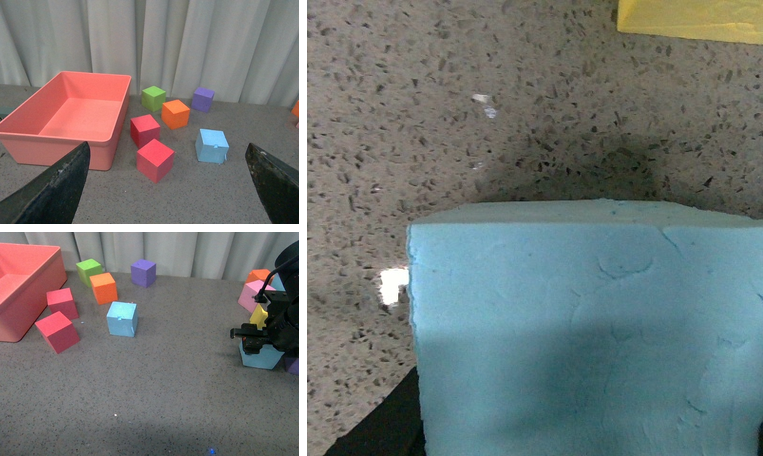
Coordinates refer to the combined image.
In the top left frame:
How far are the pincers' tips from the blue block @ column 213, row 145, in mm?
359 mm

